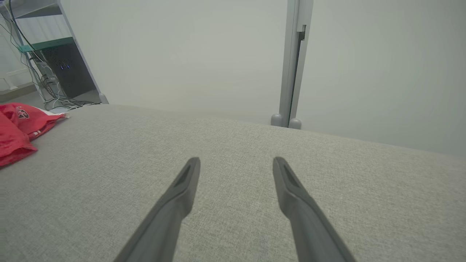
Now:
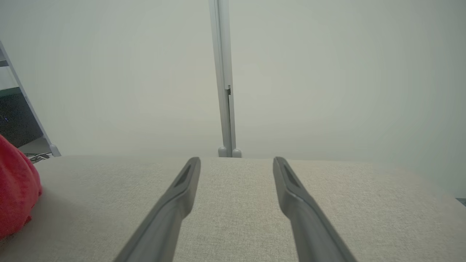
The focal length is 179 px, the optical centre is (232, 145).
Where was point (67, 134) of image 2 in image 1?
[114, 83]
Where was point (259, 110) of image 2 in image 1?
[342, 66]
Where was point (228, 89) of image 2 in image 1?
[301, 32]
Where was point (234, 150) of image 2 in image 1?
[292, 120]
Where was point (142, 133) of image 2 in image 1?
[186, 87]
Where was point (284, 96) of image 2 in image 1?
[388, 47]
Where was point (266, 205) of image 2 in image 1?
[388, 234]
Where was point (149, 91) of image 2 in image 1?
[196, 34]
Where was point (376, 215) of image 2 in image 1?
out of view
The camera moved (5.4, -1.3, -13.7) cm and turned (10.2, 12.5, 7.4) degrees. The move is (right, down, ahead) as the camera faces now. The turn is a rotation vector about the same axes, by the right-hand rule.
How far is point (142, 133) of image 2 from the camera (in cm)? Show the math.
Match in image 1: (186, 87)
Lens distortion: small
Corrected for the turn = (186, 87) rotated by (-10.2, -12.5, -7.4) degrees = (138, 126)
Shift in y = 126 - 133 = -7 px, too small to triangulate
Estimated depth ≈ 84.1 cm
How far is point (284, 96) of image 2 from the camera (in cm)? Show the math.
Match in image 1: (388, 47)
Lens distortion: too large to triangulate
Estimated depth ≈ 64.2 cm
